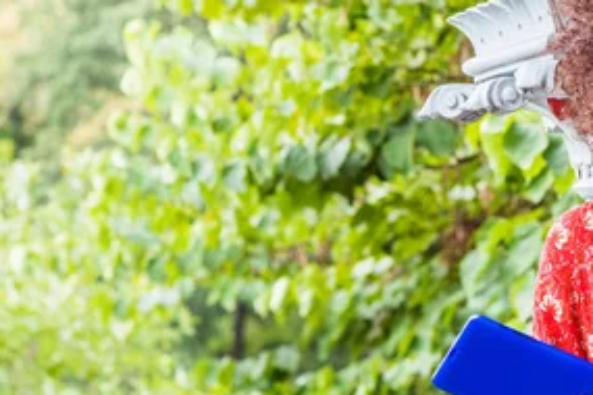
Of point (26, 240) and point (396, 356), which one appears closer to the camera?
point (396, 356)

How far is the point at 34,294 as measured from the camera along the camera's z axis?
9.79m

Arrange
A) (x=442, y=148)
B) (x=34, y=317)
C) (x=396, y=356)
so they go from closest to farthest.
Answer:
(x=442, y=148) → (x=396, y=356) → (x=34, y=317)

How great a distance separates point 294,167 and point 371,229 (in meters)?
0.62

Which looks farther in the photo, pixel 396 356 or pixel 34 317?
pixel 34 317

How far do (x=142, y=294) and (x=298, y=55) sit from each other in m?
1.37

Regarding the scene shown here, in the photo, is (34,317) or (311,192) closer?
(311,192)

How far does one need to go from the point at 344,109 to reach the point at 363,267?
2.84ft

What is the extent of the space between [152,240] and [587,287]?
4284 millimetres

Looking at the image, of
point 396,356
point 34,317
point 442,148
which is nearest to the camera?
point 442,148

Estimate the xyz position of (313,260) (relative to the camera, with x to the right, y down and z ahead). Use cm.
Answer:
(6, 22, 719)

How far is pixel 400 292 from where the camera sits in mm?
6320

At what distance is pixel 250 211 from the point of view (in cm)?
641

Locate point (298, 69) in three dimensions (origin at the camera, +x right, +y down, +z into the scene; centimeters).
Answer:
(1, -36, 596)

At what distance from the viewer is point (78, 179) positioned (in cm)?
951

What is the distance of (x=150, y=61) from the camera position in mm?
6638

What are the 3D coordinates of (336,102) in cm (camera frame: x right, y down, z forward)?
(11, -26, 574)

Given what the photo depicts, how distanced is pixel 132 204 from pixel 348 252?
73 centimetres

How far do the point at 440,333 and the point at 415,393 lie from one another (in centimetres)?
73

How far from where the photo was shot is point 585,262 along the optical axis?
101 inches

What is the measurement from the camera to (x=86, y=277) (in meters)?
7.59

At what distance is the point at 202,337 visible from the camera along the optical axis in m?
20.5

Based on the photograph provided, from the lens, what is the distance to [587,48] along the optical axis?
2.65 meters
